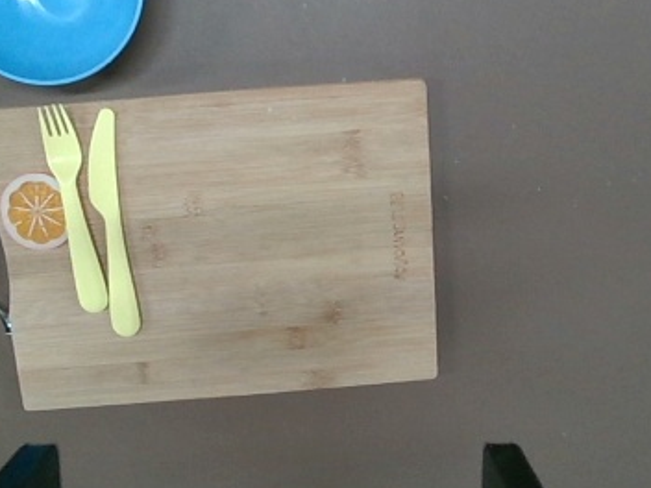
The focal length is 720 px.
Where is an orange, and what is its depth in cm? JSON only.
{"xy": [30, 204], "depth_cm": 52.8}
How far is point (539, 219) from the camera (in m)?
0.564
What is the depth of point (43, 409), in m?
0.573
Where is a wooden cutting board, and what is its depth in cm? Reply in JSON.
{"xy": [278, 204], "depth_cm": 53.7}
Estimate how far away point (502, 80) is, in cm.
54.5
